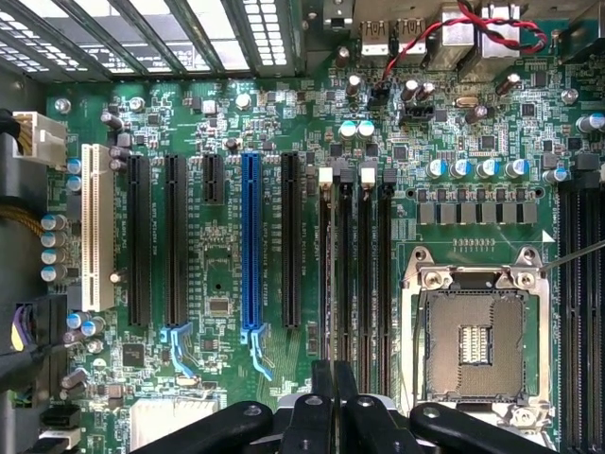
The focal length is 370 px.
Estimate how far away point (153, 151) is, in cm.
20.3
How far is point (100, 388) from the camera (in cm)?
20.3
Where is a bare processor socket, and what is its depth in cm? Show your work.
Position in the image: (474, 340)
Edges: (402, 338), (549, 338)
Apparent size = 549 − 402 = 147 px
Real size ≈ 7.7 cm
Distance = focal length × real size ÷ apparent size = 370 × 7.7 ÷ 147 = 19.4 cm
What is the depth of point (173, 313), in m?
0.195
